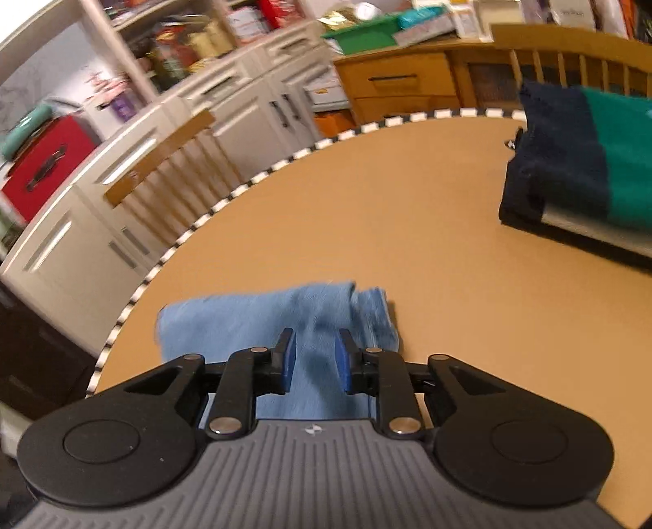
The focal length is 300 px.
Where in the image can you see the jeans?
[253, 318]

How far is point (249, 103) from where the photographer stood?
1.07 m

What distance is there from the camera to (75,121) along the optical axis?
0.70 meters

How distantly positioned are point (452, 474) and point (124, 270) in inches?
45.93

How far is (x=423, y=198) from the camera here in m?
0.33

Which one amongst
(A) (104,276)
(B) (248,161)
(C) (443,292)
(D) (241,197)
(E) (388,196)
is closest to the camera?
(C) (443,292)

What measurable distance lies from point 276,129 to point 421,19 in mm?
762

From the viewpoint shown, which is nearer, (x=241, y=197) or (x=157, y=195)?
(x=241, y=197)

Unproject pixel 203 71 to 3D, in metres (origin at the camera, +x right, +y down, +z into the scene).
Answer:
(-0.414, -0.727, 0.913)

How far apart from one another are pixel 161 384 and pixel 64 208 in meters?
1.07

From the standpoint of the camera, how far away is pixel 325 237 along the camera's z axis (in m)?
0.36

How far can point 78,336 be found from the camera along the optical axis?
2.861ft

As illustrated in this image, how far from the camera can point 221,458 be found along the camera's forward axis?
0.04 meters

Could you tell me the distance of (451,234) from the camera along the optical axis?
27.8cm

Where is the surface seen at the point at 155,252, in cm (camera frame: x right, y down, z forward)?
(-59.3, -4.4, 102.0)

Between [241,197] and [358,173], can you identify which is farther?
[241,197]

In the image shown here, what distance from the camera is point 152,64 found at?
868 mm

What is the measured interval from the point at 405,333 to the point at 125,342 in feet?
1.34
